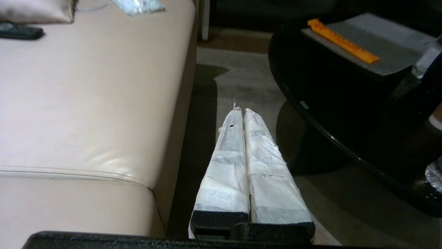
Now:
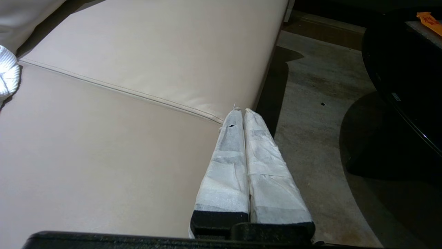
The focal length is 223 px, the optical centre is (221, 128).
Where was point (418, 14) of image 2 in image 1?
[308, 22]
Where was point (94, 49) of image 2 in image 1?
out of view
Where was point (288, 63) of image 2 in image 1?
[215, 79]
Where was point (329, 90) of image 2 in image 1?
[258, 97]
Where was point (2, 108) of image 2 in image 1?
out of view
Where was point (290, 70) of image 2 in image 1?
[219, 86]
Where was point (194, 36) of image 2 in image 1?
[90, 80]
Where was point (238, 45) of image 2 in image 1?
[142, 82]
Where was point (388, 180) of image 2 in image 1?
[326, 172]
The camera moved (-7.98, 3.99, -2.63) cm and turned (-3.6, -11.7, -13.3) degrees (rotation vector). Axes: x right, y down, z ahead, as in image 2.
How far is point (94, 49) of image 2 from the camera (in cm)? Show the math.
Same point in image 1: out of view, so can't triangulate
Depth ≈ 47.8 cm
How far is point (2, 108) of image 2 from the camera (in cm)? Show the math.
Same point in image 1: out of view, so can't triangulate
Depth ≈ 36.8 cm
